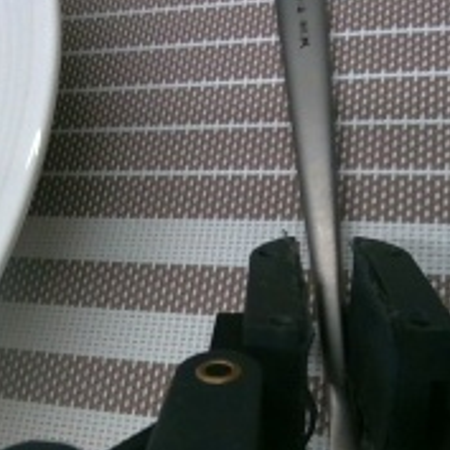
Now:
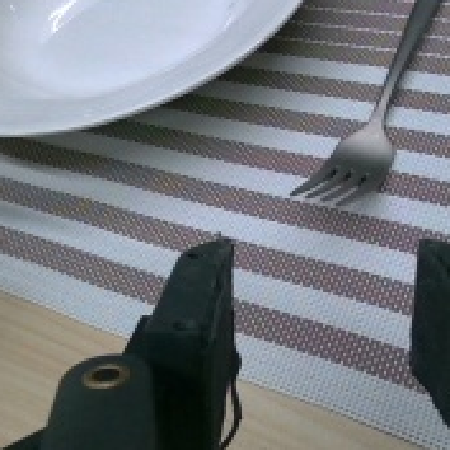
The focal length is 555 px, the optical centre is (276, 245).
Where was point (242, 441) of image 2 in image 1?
out of view
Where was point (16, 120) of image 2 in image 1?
out of view
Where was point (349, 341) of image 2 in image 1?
out of view
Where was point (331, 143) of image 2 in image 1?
hidden
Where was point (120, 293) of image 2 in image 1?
out of view
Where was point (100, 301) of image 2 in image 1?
out of view
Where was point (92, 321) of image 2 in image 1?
out of view
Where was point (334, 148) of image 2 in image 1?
out of view
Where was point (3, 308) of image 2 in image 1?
out of view
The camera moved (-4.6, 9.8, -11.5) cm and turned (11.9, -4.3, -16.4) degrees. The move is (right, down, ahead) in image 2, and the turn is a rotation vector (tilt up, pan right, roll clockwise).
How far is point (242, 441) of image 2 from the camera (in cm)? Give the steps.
Same point in image 1: out of view, so can't triangulate
Depth ~ 16.3 cm
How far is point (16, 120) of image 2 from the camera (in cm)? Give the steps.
Same point in image 1: out of view, so can't triangulate
Depth ~ 21.5 cm
